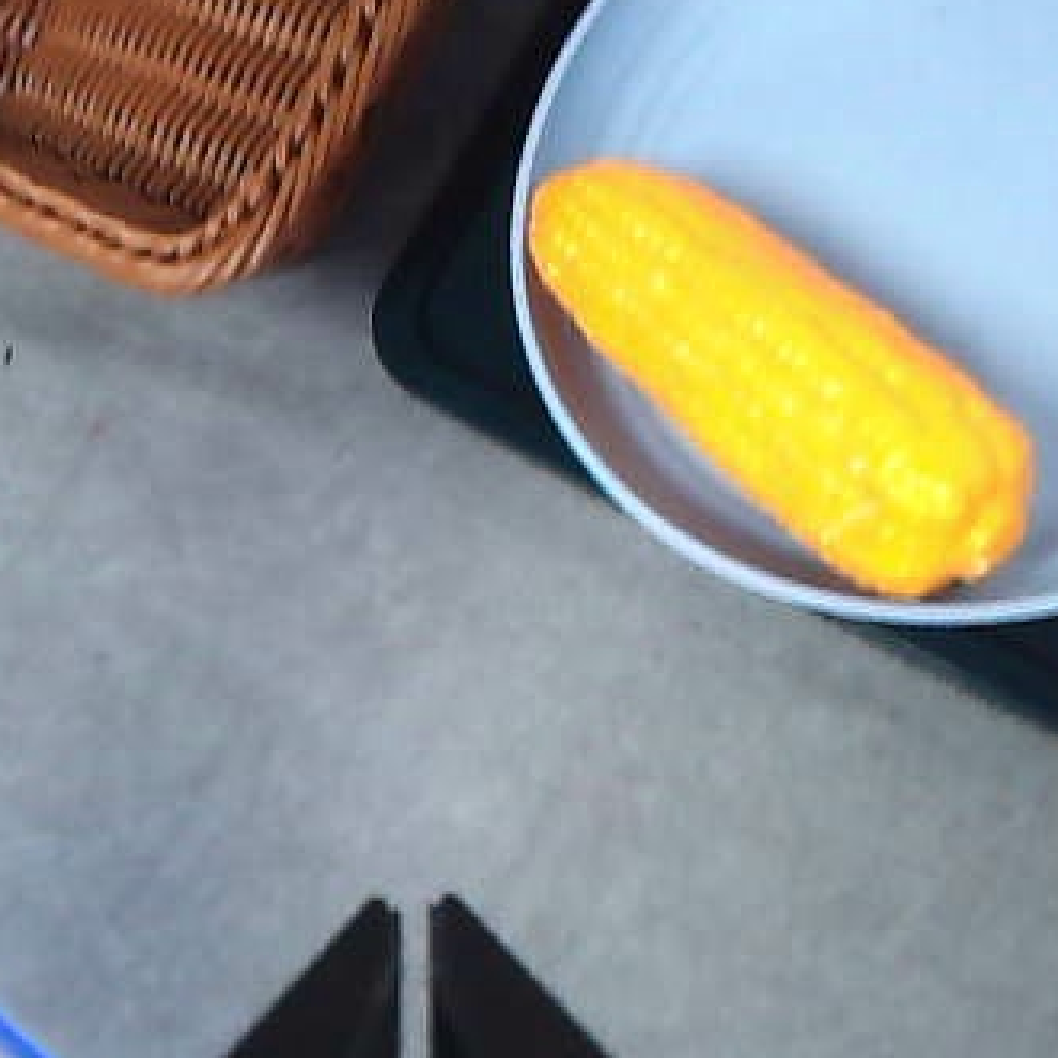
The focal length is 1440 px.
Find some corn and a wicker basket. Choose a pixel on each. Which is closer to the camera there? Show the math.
Corn: pixel (841, 421), depth ≈ 28.9 cm
Wicker basket: pixel (136, 52), depth ≈ 44.5 cm
Comparison: 28.9 < 44.5
Closer: corn
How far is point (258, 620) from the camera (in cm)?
38.4
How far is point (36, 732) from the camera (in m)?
0.403
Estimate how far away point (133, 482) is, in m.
0.413
